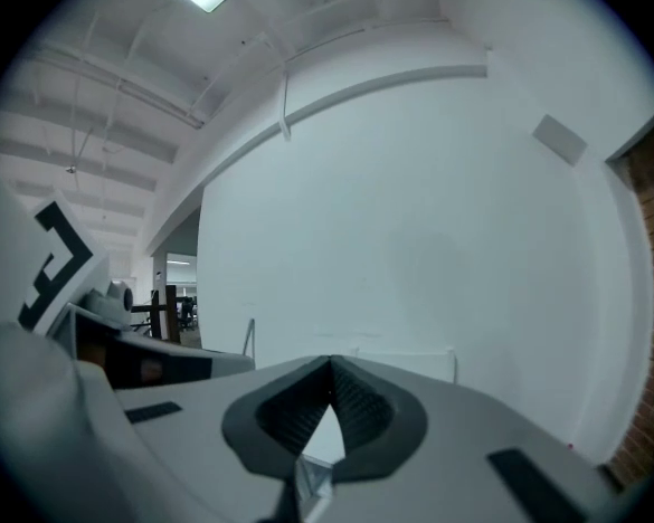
What's the distance from my viewpoint to point (229, 206)? Report lengths in m. Format: JSON
Answer:
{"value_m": 1.048}
Estimate the distance between the camera and point (225, 218). Report lengths in m. Format: JSON
Answer:
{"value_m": 1.054}
Using depth, how far is point (417, 129) from point (434, 247)? Report lengths in m. Format: JSON
Answer:
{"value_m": 0.523}
Looking at this photo, what's the depth of point (371, 291)? Report lengths in m. Format: JSON
Answer:
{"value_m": 0.589}
Determine whether point (223, 136) is located at a distance greater than 2.9 m from the camera. Format: JSON
Answer:
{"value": false}
